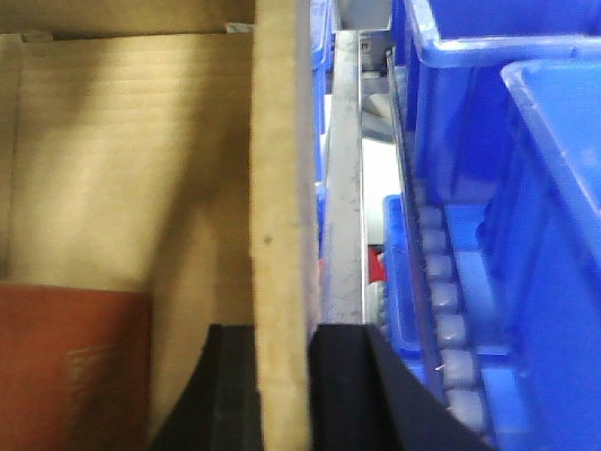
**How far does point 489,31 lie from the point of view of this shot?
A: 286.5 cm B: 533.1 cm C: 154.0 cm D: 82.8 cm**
D

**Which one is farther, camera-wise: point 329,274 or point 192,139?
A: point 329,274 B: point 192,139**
A

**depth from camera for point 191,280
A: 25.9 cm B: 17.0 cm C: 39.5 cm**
A

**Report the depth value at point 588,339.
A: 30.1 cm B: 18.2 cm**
A

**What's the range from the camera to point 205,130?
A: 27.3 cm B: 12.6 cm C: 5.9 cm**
A

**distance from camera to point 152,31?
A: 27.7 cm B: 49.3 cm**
A

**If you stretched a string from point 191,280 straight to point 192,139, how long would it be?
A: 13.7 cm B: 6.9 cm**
B

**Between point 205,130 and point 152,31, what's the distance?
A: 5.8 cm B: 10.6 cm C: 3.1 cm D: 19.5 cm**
A

